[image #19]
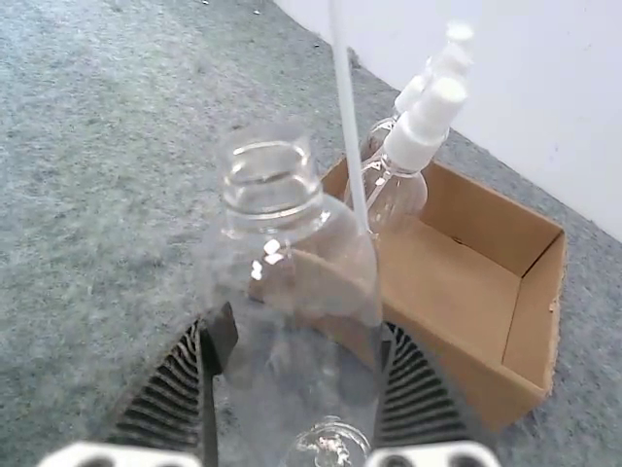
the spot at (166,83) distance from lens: 41.2cm
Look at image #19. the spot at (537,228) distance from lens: 31.5cm
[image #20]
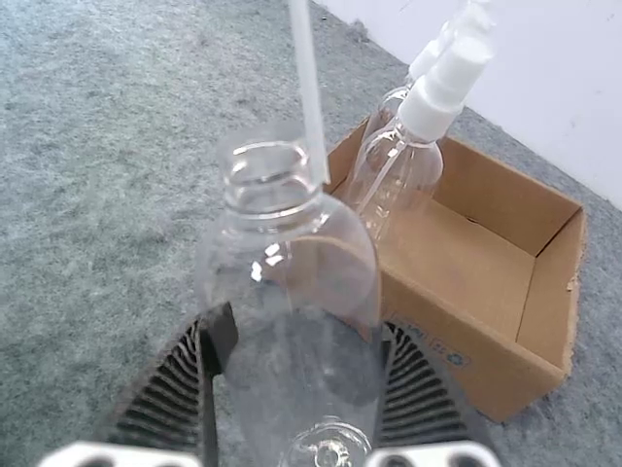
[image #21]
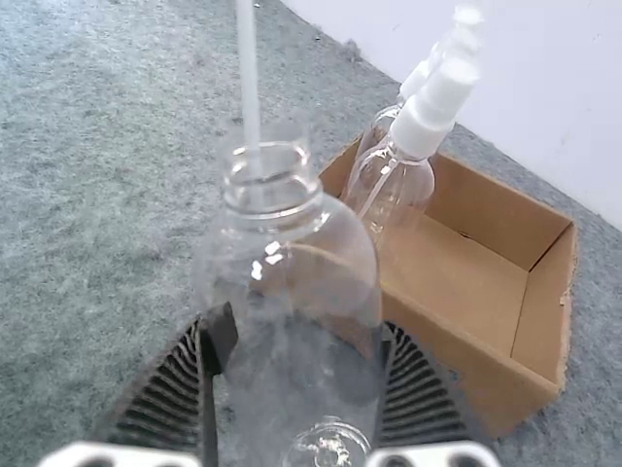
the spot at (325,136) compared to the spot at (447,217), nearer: the spot at (447,217)
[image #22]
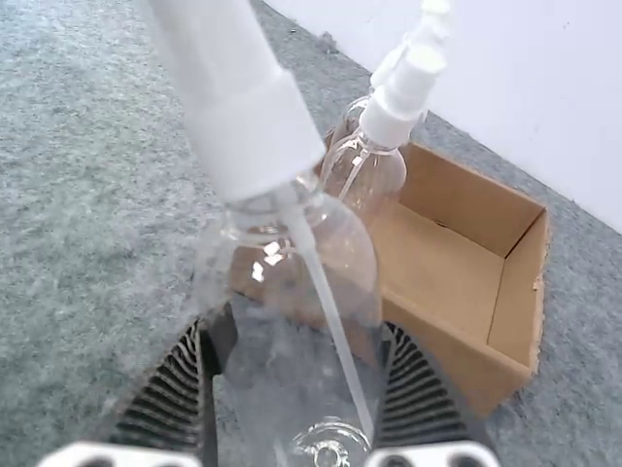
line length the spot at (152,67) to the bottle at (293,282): 38.4cm
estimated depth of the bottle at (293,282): 9.7cm
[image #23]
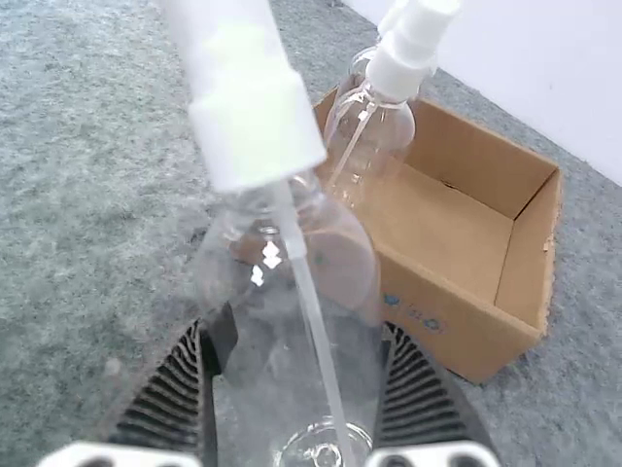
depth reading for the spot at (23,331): 18.8cm
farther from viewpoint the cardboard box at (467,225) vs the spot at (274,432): the cardboard box at (467,225)
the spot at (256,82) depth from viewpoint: 9.4cm
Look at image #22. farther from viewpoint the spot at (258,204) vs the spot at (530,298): the spot at (530,298)
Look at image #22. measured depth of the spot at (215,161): 8.4cm
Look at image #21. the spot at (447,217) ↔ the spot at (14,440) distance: 29.6cm
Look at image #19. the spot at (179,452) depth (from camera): 8.2cm
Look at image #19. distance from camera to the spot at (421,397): 9.3cm
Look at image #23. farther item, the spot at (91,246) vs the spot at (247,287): the spot at (91,246)
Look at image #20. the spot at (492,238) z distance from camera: 33.4cm
